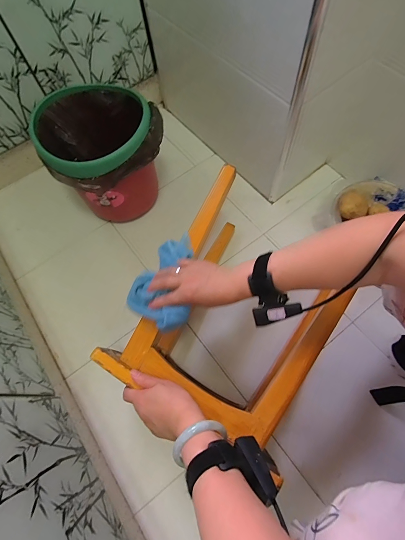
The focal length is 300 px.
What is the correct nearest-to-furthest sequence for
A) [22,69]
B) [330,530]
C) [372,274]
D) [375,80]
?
[330,530]
[372,274]
[375,80]
[22,69]

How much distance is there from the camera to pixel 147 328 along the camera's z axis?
0.504 meters

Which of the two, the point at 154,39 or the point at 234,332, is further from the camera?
the point at 154,39

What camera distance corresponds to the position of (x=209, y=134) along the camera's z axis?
0.899 meters

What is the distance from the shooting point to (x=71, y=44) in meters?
0.704

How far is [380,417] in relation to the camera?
601 millimetres

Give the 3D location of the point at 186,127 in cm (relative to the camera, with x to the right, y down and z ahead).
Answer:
(-5.1, -45.1, 93.4)

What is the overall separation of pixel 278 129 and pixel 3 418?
0.808m

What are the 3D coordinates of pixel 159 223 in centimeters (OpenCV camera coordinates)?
(-11.9, -12.9, 82.3)

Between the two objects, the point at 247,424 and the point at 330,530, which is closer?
the point at 330,530

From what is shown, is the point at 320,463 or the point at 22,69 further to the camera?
the point at 22,69

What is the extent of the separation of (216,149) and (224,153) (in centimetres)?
2.9

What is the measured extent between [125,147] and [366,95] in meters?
0.544

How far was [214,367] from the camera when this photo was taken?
2.122 ft

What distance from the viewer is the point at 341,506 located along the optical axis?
31.1cm

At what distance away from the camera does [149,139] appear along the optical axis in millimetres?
610

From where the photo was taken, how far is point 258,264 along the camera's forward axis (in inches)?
16.80

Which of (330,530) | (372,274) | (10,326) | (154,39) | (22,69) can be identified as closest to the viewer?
(330,530)

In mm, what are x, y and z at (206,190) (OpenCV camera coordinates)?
(12, -230, 859)

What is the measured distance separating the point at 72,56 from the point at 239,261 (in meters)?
0.650

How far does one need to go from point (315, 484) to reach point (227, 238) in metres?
0.543

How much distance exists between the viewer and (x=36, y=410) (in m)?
0.447

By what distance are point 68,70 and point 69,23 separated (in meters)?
0.095
